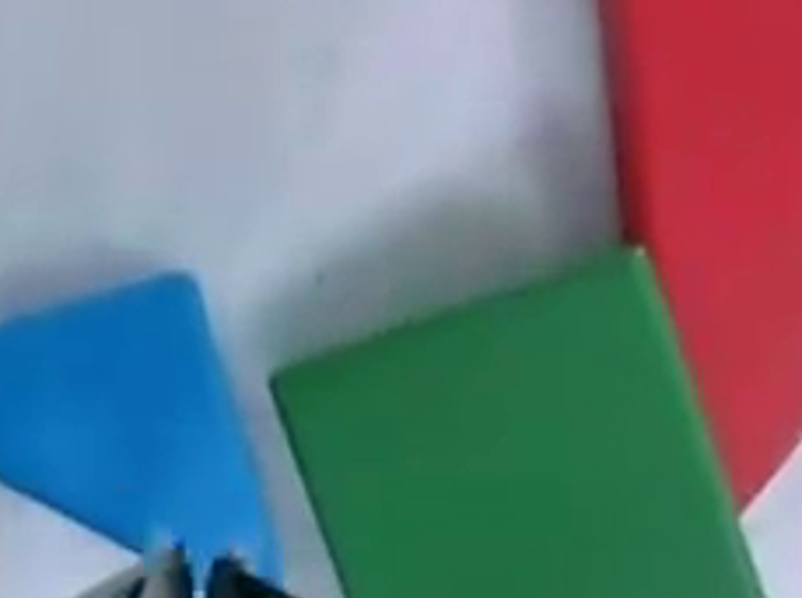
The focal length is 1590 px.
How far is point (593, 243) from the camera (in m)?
0.143
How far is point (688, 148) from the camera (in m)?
0.137
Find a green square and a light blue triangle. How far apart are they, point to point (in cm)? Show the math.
Green square: pixel (523, 477), depth ≈ 13.4 cm
Light blue triangle: pixel (82, 414), depth ≈ 13.4 cm
Difference across the image ≈ 3.7 cm
Depth difference = 13.4 - 13.4 = 0.0 cm
Straight-line distance = √(difference across the image² + depth difference²) = √(3.7² + 0.0²) = 3.7 cm
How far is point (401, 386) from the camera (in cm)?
13.3
